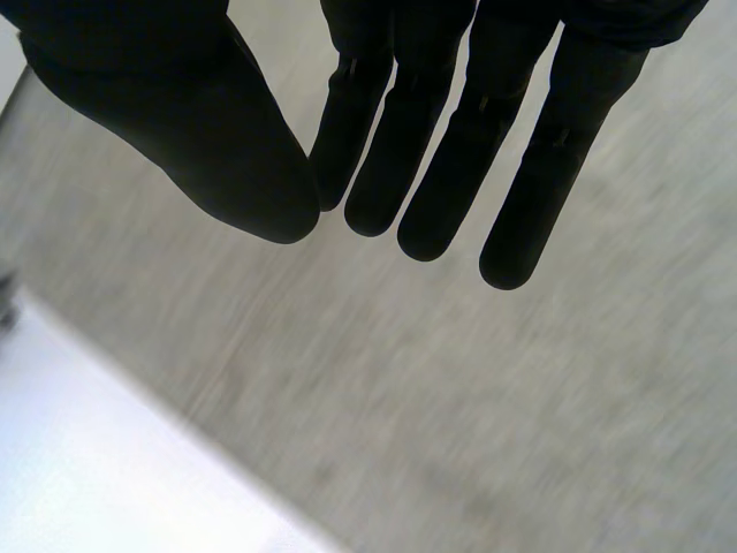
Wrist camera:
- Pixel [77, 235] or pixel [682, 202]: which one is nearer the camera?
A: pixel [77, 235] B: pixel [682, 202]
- B
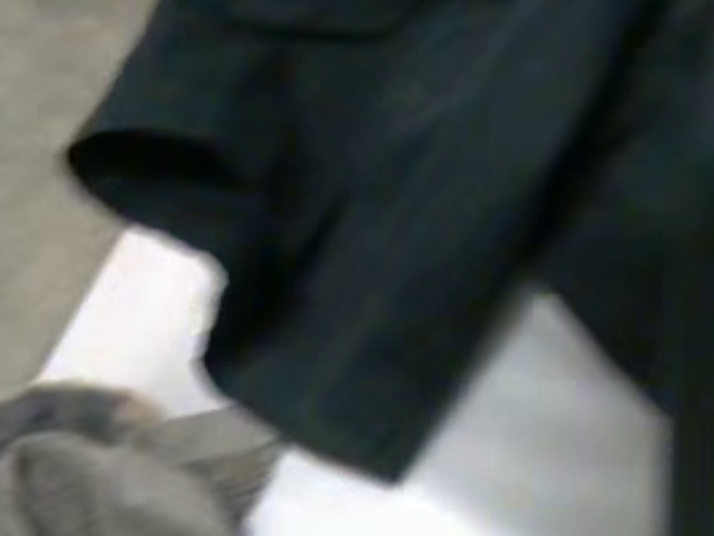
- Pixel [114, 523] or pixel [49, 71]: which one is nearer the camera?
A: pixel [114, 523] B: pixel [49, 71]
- A
